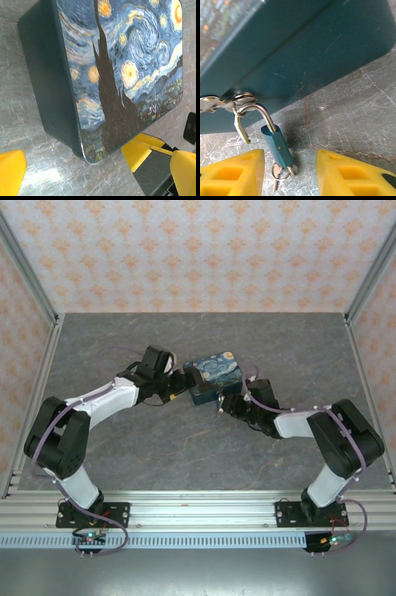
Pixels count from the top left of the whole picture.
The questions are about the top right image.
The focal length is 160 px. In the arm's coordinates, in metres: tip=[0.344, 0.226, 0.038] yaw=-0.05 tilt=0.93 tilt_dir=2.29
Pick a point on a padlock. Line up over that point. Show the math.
Padlock: at (277, 145)
Spot straight below the gripper: (312, 151)
Offset right in the image ≈ -0.013 m
Offset up in the image ≈ 0.005 m
Image right, in the arm's axes = (cos(yaw), sin(yaw)) = (cos(-0.05), sin(-0.05)) = (0.999, -0.050)
Image up, in the arm's axes = (-sin(yaw), cos(yaw)) = (0.050, 0.999)
Move = offset right · image right + offset up · image up = -0.013 · (0.999, -0.050) + 0.005 · (0.050, 0.999) = (-0.013, 0.006) m
Goal = tip + move = (0.344, 0.226) + (-0.013, 0.006) = (0.331, 0.232) m
Distance to move = √((-0.013)² + 0.006²) = 0.014 m
Lined up already (within 0.02 m)? 0.014 < 0.02, so yes
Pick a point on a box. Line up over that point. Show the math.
Box: at (321, 49)
Spot straight below the gripper: (312, 151)
Offset right in the image ≈ 0.033 m
Offset up in the image ≈ 0.050 m
Image right, in the arm's axes = (cos(yaw), sin(yaw)) = (cos(-0.05), sin(-0.05)) = (0.999, -0.050)
Image up, in the arm's axes = (-sin(yaw), cos(yaw)) = (0.050, 0.999)
Move = offset right · image right + offset up · image up = 0.033 · (0.999, -0.050) + 0.050 · (0.050, 0.999) = (0.035, 0.048) m
Goal = tip + move = (0.344, 0.226) + (0.035, 0.048) = (0.379, 0.274) m
Distance to move = √(0.035² + 0.048²) = 0.059 m
Lined up already (within 0.02 m)? 0.059 ≥ 0.02, so no
